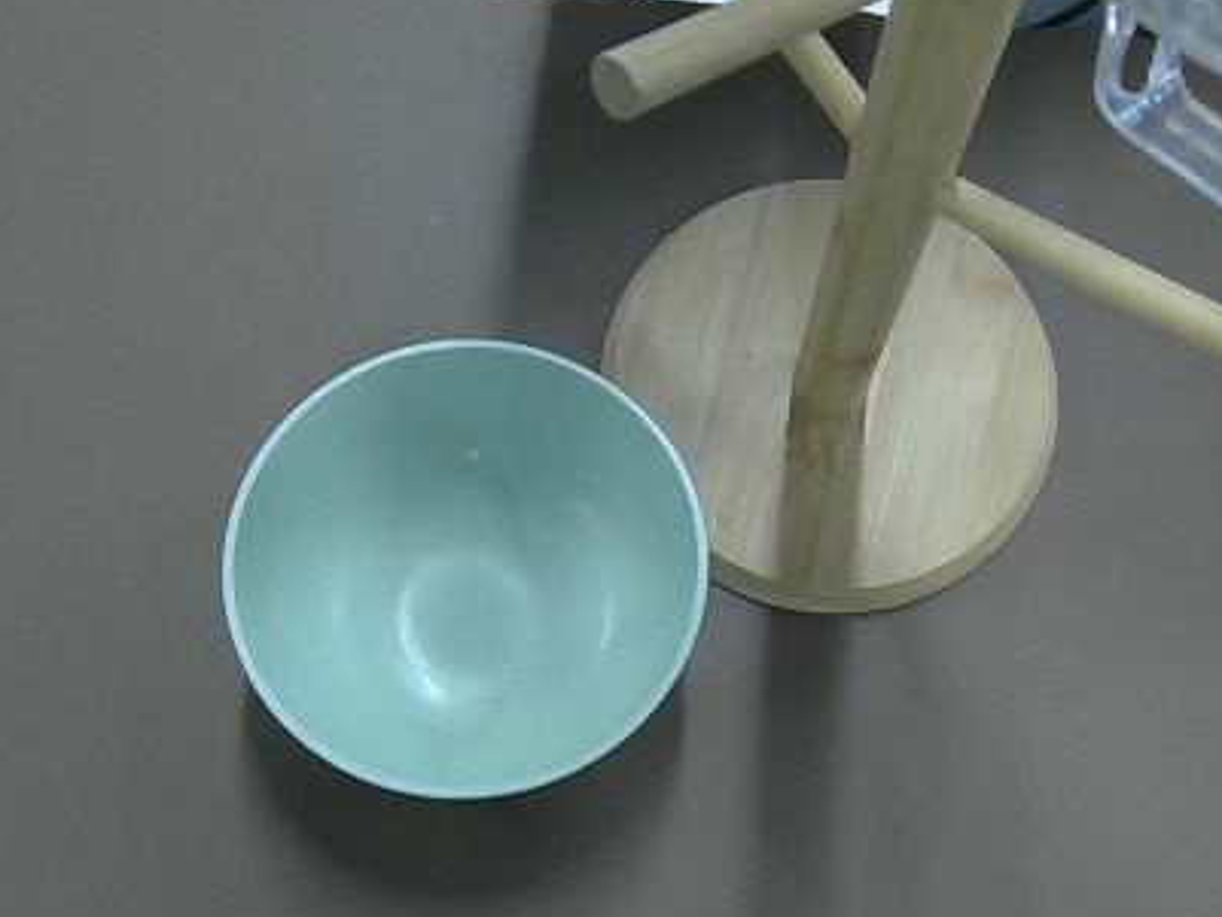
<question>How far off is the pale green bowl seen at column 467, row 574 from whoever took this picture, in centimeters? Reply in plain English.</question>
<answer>The pale green bowl seen at column 467, row 574 has a depth from the camera of 44.1 cm.</answer>
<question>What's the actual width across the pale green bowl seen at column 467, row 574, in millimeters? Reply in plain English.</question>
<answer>The span of the pale green bowl seen at column 467, row 574 from edge to edge is 134 mm.</answer>
